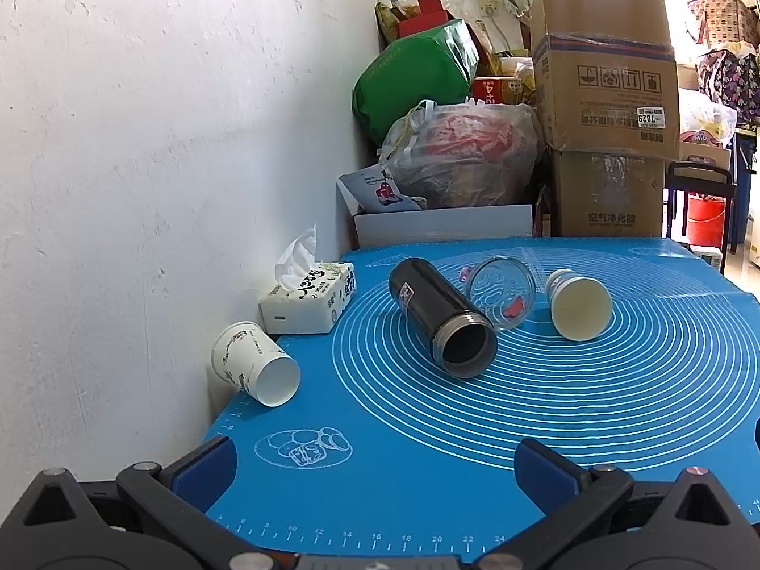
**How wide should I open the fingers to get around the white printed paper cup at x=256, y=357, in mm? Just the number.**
56

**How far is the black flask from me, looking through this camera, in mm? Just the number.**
361

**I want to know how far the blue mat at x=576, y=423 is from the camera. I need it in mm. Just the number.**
300

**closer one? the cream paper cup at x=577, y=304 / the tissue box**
cream paper cup

